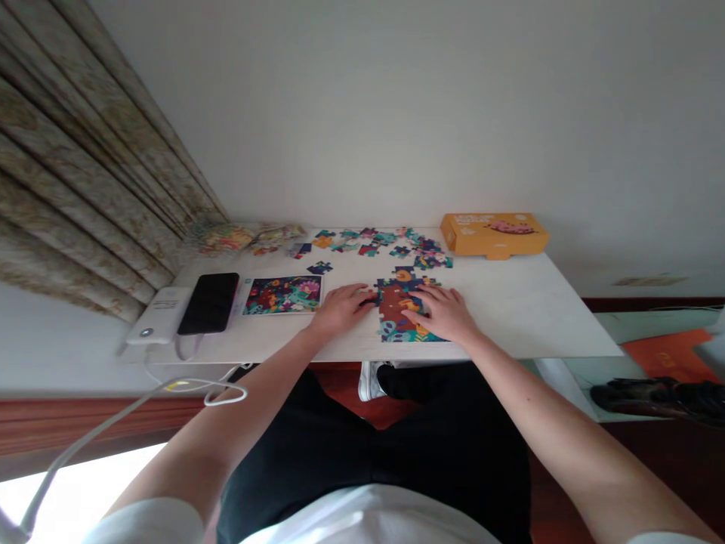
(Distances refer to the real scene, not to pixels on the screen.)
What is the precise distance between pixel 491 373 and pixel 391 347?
16.2 cm

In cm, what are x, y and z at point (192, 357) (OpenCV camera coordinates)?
(-28.8, 19.2, 40.3)

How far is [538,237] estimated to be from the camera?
1.884 feet

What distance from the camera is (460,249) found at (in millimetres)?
574

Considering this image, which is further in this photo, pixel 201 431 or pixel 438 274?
pixel 438 274

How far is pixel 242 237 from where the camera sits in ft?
1.913

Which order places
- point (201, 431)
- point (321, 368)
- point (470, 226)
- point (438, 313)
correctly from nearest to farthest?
point (201, 431), point (438, 313), point (470, 226), point (321, 368)

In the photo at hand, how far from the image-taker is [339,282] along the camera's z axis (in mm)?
535

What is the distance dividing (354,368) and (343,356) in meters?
0.668

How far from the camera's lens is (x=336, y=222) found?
26.67 inches

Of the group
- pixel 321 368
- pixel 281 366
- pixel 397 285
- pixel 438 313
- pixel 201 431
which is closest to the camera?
pixel 201 431

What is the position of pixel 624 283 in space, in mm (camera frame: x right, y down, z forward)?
(1250, 72, 1096)

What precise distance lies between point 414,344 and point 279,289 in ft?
1.044

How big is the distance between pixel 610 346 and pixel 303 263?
2.168 feet

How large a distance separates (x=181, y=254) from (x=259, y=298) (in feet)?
0.729

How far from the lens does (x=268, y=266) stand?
57.0 centimetres

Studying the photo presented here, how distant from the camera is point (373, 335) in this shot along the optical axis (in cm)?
44.3

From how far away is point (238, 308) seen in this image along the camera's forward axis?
49.6 centimetres

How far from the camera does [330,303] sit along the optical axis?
445 mm

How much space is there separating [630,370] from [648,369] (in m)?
0.061

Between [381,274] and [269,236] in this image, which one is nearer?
[381,274]

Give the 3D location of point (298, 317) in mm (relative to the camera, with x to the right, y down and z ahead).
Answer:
(-129, 124, 480)
